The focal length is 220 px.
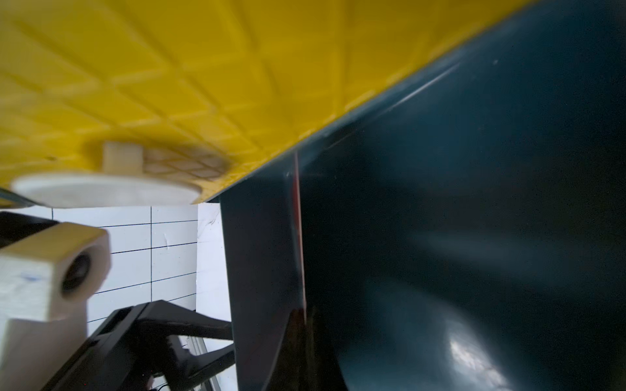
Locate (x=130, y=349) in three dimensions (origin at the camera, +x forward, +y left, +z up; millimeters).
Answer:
(137, 110, -90)

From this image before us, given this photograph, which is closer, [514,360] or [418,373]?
[514,360]

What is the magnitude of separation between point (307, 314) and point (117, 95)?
8.4cm

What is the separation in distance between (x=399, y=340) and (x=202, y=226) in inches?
19.49

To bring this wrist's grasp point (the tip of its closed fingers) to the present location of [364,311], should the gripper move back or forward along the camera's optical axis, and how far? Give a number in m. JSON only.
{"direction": "forward", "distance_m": 0.038}

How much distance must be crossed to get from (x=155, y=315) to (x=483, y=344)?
0.187 meters

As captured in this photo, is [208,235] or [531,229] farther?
[208,235]

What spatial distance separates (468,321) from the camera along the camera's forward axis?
9.1 centimetres

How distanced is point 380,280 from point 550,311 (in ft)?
0.214

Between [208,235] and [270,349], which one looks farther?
[208,235]

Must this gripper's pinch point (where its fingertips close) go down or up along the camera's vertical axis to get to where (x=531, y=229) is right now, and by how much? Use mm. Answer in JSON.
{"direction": "up", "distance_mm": 40}

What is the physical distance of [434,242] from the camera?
101 mm

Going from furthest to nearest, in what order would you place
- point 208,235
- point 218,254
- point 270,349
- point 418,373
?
point 208,235
point 218,254
point 270,349
point 418,373

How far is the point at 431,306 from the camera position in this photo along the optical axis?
103 mm

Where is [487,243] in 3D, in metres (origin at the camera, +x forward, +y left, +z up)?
(0.086, -0.072, -0.018)

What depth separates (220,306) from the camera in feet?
1.290

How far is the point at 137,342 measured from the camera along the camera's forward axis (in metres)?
0.143

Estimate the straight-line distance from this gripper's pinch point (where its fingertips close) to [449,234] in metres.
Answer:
0.072

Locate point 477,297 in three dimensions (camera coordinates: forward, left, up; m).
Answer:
(0.089, -0.070, -0.039)

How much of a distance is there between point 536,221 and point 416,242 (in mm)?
43

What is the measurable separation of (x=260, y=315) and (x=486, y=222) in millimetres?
141

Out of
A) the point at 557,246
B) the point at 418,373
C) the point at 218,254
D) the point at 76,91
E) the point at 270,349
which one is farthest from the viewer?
the point at 218,254

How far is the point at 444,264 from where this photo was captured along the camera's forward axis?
0.321 feet

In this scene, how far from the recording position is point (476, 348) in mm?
89

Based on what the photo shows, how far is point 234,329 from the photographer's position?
0.143 metres

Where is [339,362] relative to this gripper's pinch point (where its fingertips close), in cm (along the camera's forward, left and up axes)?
(5.4, -2.3, -5.6)

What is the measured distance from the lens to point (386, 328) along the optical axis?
0.398ft
